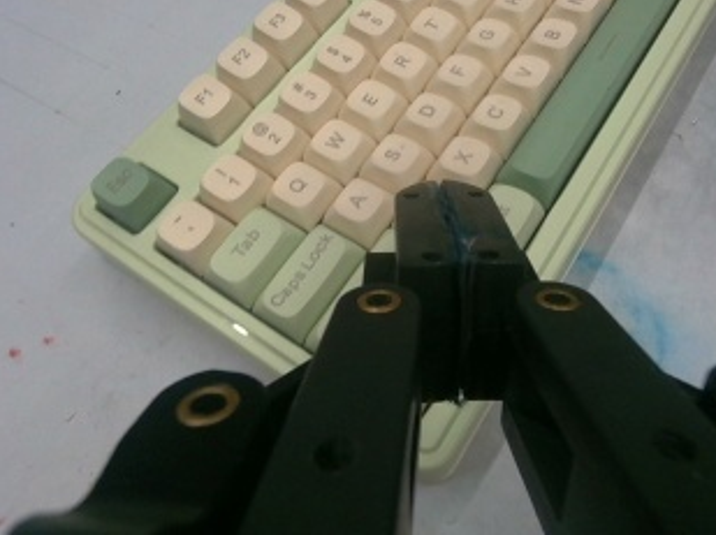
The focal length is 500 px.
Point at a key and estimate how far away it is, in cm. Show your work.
Position in the image: (360, 202)
Edge pixels: (346, 238), (376, 188)
Size in pixels = √((376 − 346)² + (238 − 188)²) = 58 px
Real size ≈ 1.7 cm
Distance = focal length × real size / size in pixels = 500 × 1.7 / 58 = 14.7 cm
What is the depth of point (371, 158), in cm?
15.2
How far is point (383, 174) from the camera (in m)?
0.149
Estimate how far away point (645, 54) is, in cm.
17.1
